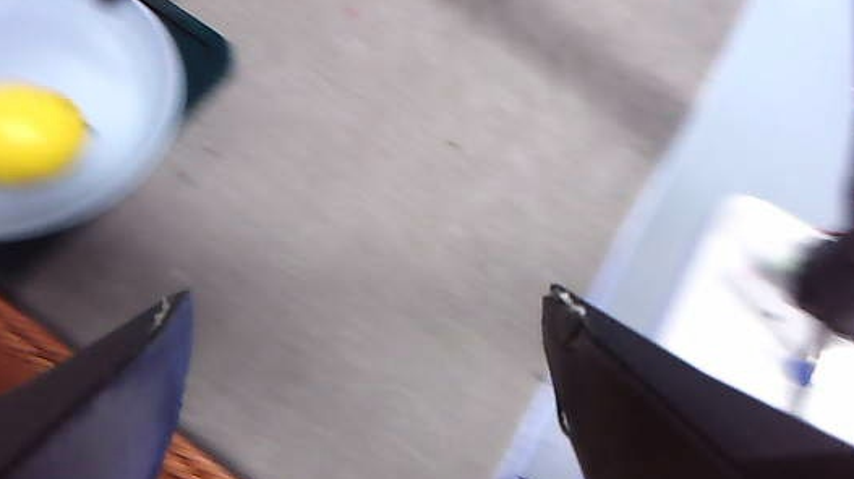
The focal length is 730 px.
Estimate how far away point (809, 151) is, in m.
0.561
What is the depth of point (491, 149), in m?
0.520
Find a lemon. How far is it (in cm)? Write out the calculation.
Location: (7, 131)
Endpoints: (11, 83), (11, 185)
Span in pixels = 185 - 83 = 102 px
Physical span ~ 6.3 cm
Distance from the camera = focal length * physical span / span in pixels = 730 * 6.3 / 102 = 45.1 cm
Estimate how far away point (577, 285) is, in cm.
47.6
